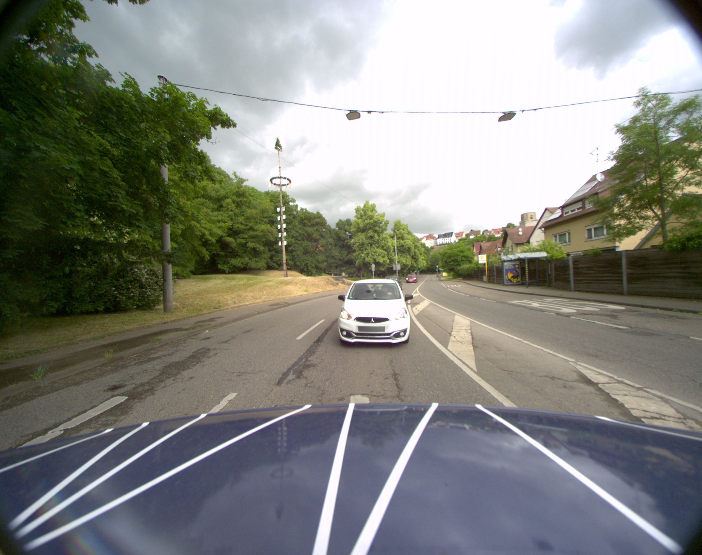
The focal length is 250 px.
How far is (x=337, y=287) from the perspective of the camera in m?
28.5

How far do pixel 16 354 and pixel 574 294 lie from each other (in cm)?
2147

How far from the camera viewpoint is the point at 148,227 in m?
6.55

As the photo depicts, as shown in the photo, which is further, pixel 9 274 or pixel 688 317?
pixel 688 317

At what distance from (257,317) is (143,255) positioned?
443 cm

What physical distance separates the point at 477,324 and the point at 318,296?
13.6 meters

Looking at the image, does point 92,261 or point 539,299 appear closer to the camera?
point 92,261

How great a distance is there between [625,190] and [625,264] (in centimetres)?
332

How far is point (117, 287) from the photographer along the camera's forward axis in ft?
32.2

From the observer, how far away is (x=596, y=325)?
7.53 metres

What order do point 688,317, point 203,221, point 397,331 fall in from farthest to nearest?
point 203,221 → point 688,317 → point 397,331

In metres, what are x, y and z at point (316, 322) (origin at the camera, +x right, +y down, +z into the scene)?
(-1.34, 1.57, 9.22)

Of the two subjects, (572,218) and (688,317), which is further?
(572,218)

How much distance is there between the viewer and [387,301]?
259 inches

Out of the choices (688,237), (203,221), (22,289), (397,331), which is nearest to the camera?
(397,331)

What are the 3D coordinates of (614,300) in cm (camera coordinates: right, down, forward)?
(1152, 88, 1084)

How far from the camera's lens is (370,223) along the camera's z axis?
44.2 meters

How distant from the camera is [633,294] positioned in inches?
433

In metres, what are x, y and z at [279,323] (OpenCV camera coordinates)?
(-2.77, 1.63, 9.36)

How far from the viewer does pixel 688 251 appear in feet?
29.4

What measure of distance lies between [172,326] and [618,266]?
19426 millimetres

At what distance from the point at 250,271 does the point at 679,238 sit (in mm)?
44218

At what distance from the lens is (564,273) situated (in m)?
15.5
